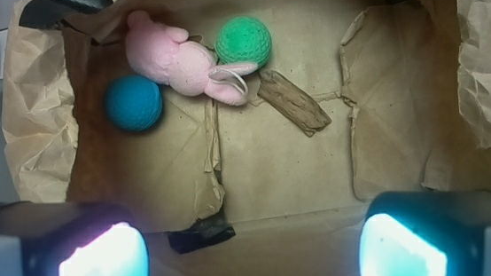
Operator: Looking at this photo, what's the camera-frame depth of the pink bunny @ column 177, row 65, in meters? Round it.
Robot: Around 0.19 meters.
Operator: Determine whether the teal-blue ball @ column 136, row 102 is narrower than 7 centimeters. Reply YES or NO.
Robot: YES.
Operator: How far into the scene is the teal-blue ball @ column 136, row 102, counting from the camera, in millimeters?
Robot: It's 199 millimeters away.
